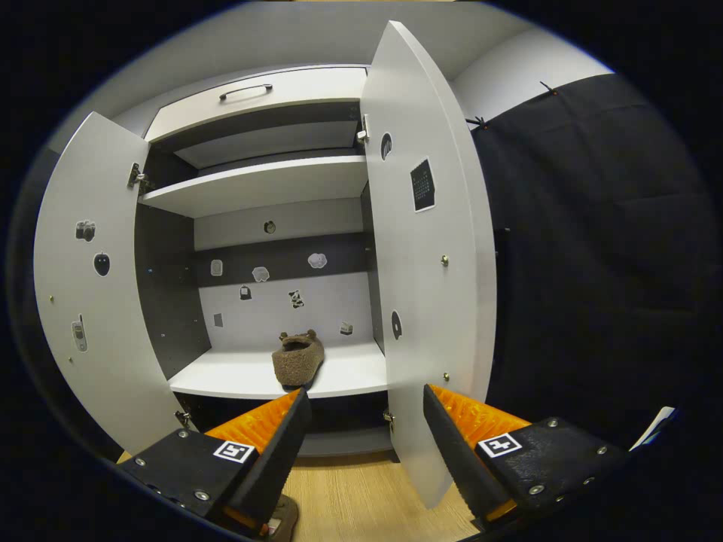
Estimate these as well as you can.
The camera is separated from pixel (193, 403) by 16.1 inches.
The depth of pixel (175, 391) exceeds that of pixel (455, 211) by 8.6 inches.
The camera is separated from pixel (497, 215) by 38.7 inches.
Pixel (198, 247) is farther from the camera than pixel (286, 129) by 5.3 inches.
